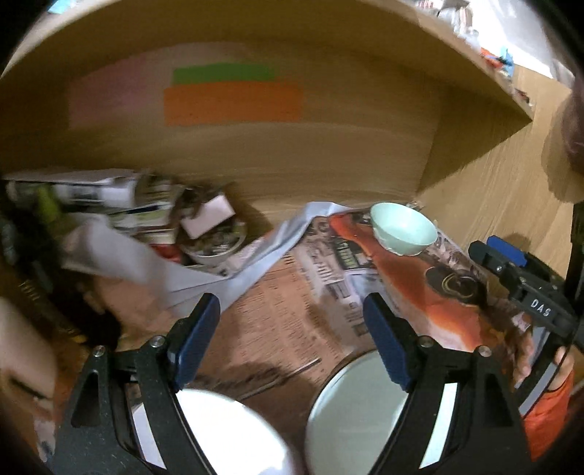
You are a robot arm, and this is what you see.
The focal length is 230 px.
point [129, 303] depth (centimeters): 19.5
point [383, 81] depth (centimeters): 28.5
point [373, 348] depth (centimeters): 22.4
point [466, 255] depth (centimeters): 34.5
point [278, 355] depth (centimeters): 22.0
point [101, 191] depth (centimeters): 16.1
